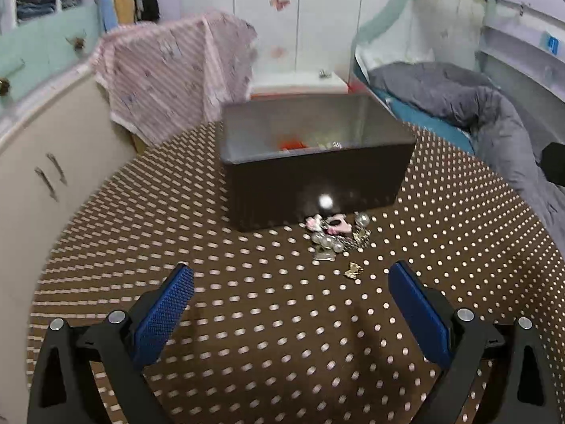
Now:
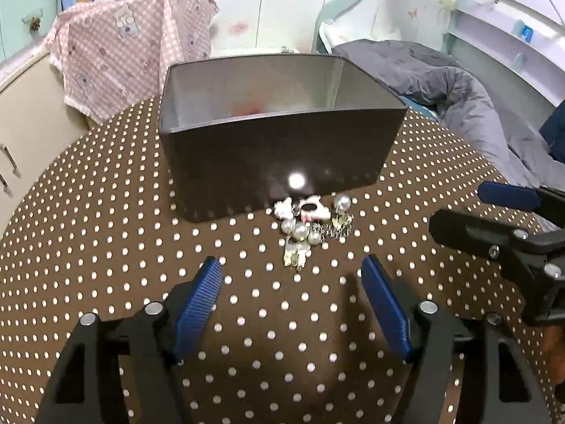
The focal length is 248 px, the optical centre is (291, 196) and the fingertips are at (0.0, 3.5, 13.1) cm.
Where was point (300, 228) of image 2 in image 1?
[327, 239]
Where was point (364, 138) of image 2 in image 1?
[383, 168]
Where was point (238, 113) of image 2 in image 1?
[282, 145]
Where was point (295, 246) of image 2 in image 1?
[322, 253]
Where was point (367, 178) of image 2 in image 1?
[386, 200]
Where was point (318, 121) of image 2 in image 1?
[345, 156]
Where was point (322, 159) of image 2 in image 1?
[348, 185]
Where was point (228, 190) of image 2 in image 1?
[271, 207]
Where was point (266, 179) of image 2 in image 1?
[301, 200]
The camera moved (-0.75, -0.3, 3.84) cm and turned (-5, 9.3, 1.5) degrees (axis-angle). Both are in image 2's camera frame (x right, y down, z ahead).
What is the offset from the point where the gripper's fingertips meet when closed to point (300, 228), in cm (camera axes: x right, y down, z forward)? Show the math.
Match in image 1: (327, 239)
Lens distortion: too large to triangulate
Depth by eye ~ 13.9 cm
Right of the camera = (x - centre x) * depth / focal length = (300 - 291) * 13.9 / 248 = 0.5 cm
Down from the camera = (y - centre y) * depth / focal length = (228 - 196) * 13.9 / 248 = 1.8 cm
From the fingertips = (right, down, depth) - fingertips = (0.5, 1.8, 13.9) - (0.0, 3.5, 13.1) = (0.5, -1.7, 0.8) cm
Would the fingertips close on that exact spot? maybe
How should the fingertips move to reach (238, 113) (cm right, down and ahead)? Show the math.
Match in image 1: (282, 145)
Lens distortion: small
With the camera's turn undone = (282, 145) rotated by (5, -9.3, -1.5) degrees = (239, 121)
Parallax in y = 121 - 113 = 8 px, too small to triangulate
Depth by eye ~ 19.5 cm
Right of the camera ~ -4.3 cm
Down from the camera ~ -6.9 cm
From the fingertips = (right, down, depth) - fingertips = (-4.3, -6.9, 19.5) - (0.0, 3.5, 13.1) = (-4.3, -10.4, 6.4) cm
Would the fingertips close on that exact spot? no
